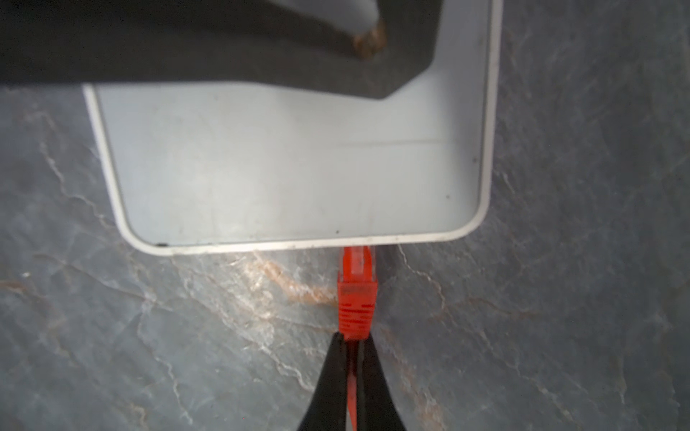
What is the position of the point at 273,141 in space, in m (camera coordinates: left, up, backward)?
(0.022, 0.018, -0.071)

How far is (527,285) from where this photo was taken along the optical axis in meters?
0.10

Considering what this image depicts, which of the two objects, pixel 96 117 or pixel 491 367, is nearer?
pixel 96 117

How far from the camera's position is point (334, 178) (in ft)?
0.25

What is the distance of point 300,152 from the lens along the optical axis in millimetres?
73

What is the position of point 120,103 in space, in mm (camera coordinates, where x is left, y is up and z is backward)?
(69, 29, -73)

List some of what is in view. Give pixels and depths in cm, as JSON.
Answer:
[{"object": "flat white switch box", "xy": [291, 168], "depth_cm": 7.4}, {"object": "orange plastic plug", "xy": [356, 295], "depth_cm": 8.0}]

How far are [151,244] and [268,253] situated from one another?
4.1cm

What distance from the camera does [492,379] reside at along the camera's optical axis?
105mm

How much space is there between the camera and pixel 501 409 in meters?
0.11

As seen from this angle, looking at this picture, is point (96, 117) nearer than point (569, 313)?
Yes

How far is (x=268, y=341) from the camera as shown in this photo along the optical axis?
100 millimetres

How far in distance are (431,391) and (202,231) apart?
0.11m

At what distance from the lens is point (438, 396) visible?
107 mm

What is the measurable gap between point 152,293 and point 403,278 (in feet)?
0.32

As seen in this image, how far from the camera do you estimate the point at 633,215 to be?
9.0 centimetres
